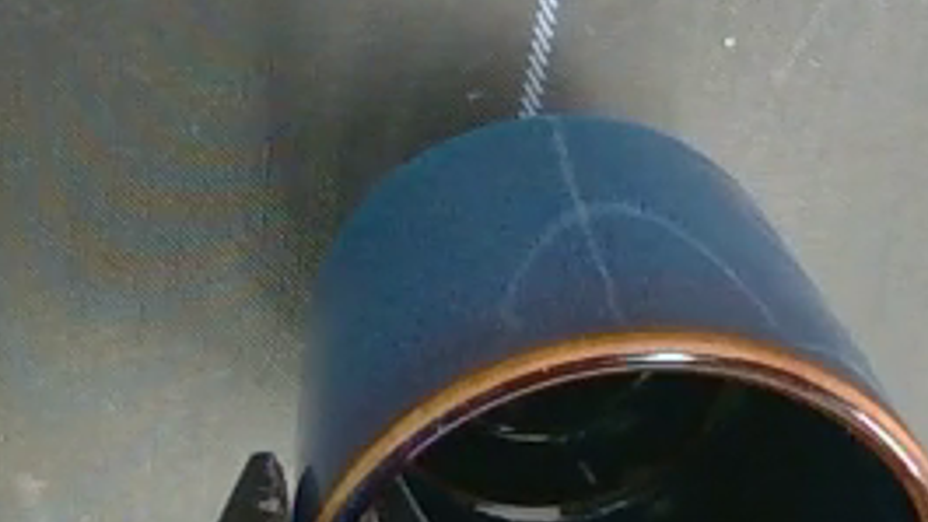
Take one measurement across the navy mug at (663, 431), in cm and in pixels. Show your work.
True size ≈ 5.3 cm
Endpoints: (306, 453), (897, 418)
Size in the image = sqrt((897 - 306)^2 + (453 - 418)^2) = 592 px
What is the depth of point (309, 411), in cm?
14.1
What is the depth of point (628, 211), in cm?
14.2
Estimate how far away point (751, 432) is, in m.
0.165
